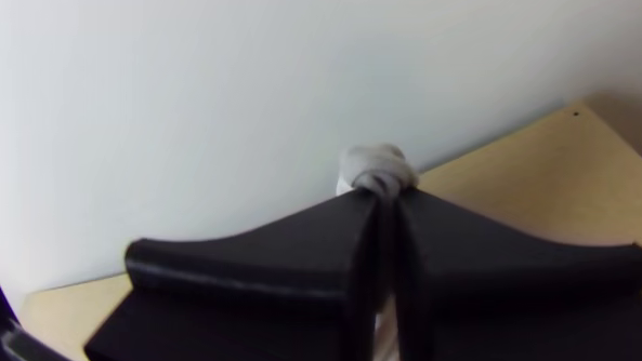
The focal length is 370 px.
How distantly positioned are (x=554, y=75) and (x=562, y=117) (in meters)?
0.080

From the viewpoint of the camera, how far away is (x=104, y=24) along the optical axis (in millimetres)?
339

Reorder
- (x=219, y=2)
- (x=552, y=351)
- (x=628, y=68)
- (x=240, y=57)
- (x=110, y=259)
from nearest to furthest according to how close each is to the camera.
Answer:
(x=552, y=351)
(x=219, y=2)
(x=240, y=57)
(x=628, y=68)
(x=110, y=259)

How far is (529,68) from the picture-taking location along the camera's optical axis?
0.421 metres

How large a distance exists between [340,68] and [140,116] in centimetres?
25.3

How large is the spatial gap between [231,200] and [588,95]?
563mm

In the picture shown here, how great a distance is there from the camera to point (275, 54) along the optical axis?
383 mm

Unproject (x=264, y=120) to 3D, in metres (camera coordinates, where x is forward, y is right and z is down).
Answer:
(0.437, -0.068, -0.069)

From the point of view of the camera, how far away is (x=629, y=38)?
398 millimetres

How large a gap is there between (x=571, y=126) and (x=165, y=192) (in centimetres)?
54.4

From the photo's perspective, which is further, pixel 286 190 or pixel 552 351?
pixel 286 190

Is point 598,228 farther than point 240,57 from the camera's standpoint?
No

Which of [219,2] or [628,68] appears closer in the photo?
[219,2]

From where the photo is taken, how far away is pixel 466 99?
0.444m

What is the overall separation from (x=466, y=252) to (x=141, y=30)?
0.406 metres

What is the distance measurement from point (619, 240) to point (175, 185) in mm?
528

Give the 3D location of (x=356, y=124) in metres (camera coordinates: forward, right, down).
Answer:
(0.452, 0.044, -0.068)

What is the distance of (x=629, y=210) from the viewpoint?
0.278 metres

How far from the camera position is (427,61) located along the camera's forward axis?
1.321 ft

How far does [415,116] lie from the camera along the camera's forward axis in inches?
17.78

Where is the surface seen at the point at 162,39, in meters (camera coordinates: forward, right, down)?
(0.359, -0.178, -0.141)

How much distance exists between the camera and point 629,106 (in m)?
0.491

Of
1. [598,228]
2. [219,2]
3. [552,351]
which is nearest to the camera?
[552,351]
